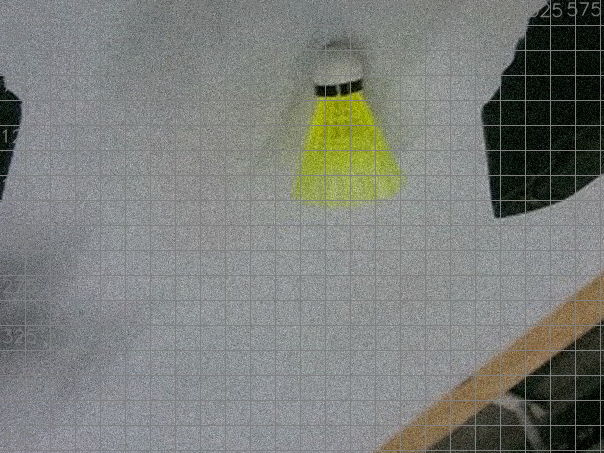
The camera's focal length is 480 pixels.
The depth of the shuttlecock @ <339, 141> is 25.0 centimetres.
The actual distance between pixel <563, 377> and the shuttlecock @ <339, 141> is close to 186.4 centimetres.
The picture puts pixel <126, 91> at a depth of 25.6 centimetres.
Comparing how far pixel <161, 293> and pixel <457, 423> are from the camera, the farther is pixel <457, 423>.
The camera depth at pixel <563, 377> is 174.8 centimetres.
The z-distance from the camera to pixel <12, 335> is 35.7 centimetres.
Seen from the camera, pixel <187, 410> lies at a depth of 44.8 centimetres.
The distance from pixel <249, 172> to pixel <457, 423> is 43.4 centimetres.
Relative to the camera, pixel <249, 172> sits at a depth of 29.9 centimetres.
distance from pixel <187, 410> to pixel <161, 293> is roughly 15.5 centimetres
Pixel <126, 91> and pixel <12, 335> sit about 22.3 centimetres from each other.
